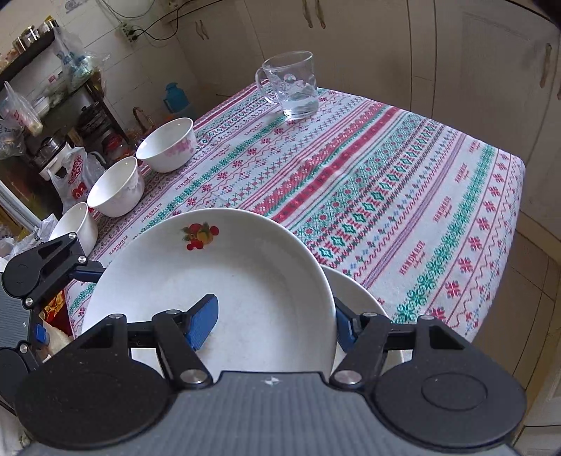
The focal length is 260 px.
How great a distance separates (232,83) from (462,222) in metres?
1.63

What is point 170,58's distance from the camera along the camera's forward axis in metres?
1.44

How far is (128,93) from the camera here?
1.41m

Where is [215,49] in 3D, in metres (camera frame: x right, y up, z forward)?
(-0.340, 1.167, 1.253)

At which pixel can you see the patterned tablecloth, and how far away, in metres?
(386, 182), 0.273 metres

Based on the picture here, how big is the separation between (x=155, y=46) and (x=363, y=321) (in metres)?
2.03

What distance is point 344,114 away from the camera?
1.195ft

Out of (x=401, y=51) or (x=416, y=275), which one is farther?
(x=401, y=51)

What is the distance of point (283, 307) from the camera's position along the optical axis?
149 millimetres

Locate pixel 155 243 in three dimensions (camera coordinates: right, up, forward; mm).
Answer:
(-84, -2, 178)

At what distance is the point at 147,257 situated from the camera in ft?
0.58

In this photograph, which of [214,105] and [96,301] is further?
[214,105]

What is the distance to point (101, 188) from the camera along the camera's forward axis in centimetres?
39.0

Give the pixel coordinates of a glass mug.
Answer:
(293,82)

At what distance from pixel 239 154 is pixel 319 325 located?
31.8cm

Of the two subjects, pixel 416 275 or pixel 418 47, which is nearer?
pixel 416 275

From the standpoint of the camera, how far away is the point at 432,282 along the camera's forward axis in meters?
0.20

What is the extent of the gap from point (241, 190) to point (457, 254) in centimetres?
26.2

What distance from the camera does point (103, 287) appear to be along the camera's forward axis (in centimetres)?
15.4
